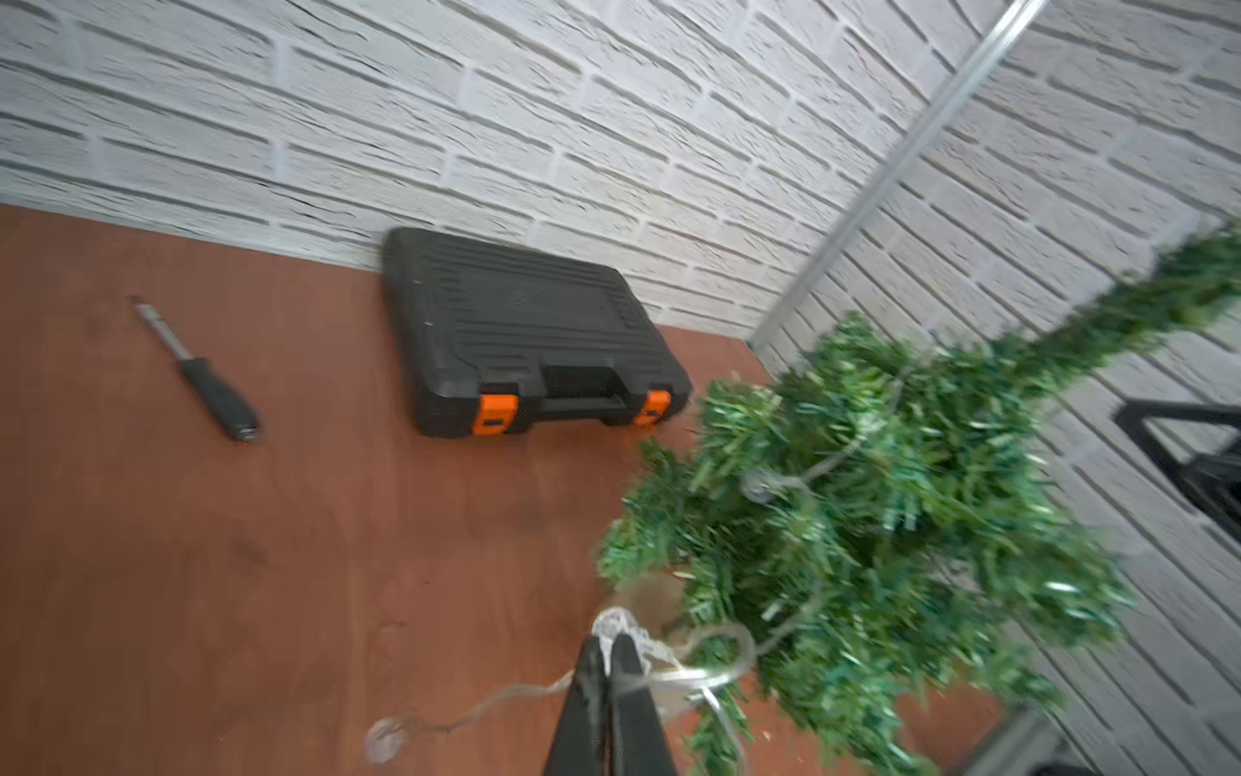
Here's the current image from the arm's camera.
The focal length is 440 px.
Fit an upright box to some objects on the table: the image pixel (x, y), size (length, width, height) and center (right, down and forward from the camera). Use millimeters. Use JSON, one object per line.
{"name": "black screwdriver", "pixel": [236, 417], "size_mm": [174, 20, 20], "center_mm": [-368, -19, 364]}

